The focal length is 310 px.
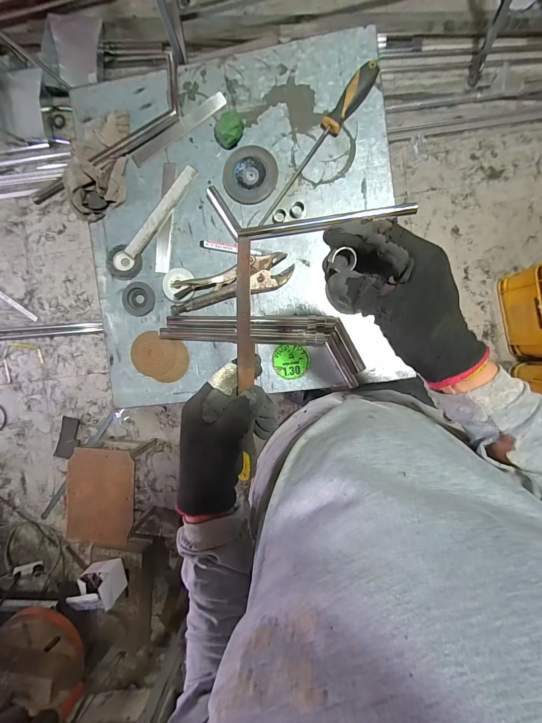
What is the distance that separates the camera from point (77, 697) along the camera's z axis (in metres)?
1.14

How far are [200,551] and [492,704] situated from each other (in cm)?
27.3

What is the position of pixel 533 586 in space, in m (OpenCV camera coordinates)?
(0.134, 0.115, 0.157)

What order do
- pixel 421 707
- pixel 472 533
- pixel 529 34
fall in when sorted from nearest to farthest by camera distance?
pixel 421 707, pixel 472 533, pixel 529 34

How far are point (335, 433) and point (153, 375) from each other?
1.221 ft

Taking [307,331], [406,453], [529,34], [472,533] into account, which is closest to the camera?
[472,533]

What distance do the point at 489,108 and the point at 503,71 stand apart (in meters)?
0.13

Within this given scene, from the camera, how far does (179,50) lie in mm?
1130

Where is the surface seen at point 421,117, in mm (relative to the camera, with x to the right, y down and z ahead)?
(661, -1068, 1346)

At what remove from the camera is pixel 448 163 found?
1.36 meters

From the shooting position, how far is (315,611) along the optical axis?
0.643 feet

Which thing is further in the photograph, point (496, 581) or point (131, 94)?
point (131, 94)

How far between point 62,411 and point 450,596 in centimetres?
181.5

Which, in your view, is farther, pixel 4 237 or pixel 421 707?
pixel 4 237

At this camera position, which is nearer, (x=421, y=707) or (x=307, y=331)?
(x=421, y=707)

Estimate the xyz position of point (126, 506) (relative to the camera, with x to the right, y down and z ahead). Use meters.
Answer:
(-0.606, 0.606, 1.289)

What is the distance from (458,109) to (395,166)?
34.5 centimetres

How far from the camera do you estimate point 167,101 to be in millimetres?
554

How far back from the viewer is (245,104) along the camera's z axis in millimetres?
543

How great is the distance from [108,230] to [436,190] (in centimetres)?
139.4

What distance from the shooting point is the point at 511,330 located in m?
1.32

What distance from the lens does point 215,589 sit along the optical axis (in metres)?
0.34

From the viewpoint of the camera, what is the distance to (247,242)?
0.857ft
